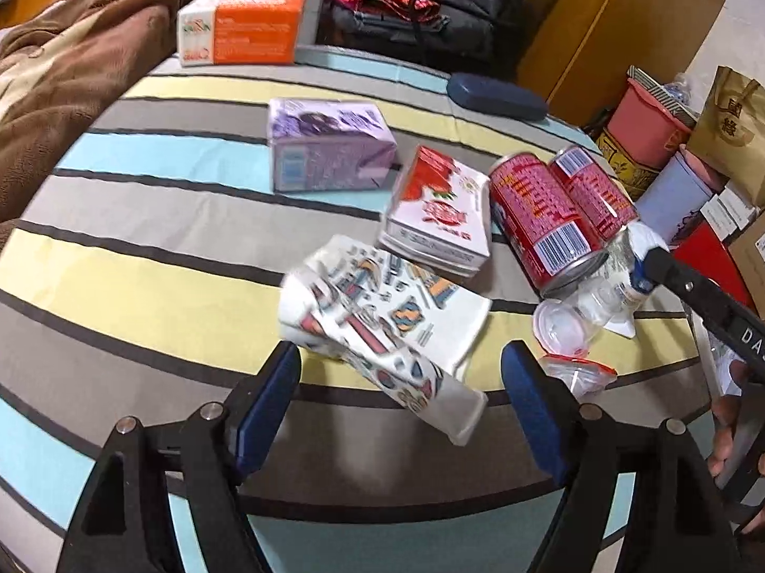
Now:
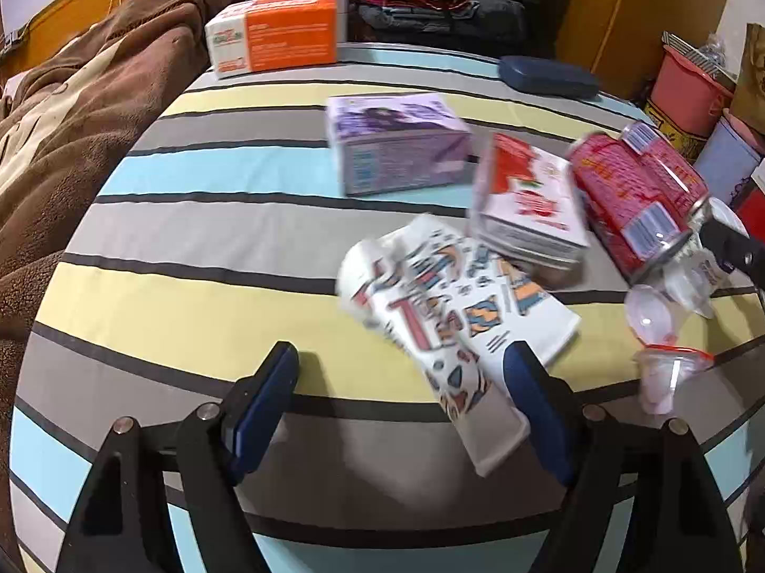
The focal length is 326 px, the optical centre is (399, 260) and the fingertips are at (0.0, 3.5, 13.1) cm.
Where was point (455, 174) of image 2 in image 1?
[378, 180]
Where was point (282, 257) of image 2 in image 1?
[211, 242]
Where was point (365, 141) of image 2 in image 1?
[297, 142]
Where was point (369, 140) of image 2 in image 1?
[300, 142]
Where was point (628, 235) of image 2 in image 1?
[539, 250]
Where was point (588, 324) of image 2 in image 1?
[493, 330]
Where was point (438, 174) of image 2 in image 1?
[361, 179]
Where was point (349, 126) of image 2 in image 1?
[283, 128]
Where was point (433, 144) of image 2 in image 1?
[358, 151]
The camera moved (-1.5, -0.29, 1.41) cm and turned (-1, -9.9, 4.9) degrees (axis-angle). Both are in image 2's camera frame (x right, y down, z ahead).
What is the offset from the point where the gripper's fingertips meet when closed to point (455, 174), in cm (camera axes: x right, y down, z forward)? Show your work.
Match in image 1: (378, 180)
Lens distortion: too large to triangulate
Depth by eye ≈ 17.8 cm
Right of the camera ≈ 3.2 cm
Down from the camera ≈ -4.9 cm
From the fingertips = (right, down, depth) - fingertips = (3.2, -4.9, 17.8) - (0.0, 3.5, 13.1) = (3.2, -8.4, 4.7) cm
Would closing now pinch that exact spot? no
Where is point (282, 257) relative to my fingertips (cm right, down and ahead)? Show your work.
Match in image 1: (211, 242)
Lens distortion: too large to triangulate
Depth by eye ≈ 14.4 cm
Right of the camera ≈ -5.4 cm
Down from the camera ≈ -0.1 cm
From the fingertips = (right, down, depth) - fingertips = (-5.4, -0.1, 14.4) - (0.0, 3.5, 13.1) = (-5.4, -3.6, 1.3) cm
Would closing now pinch that exact spot? no
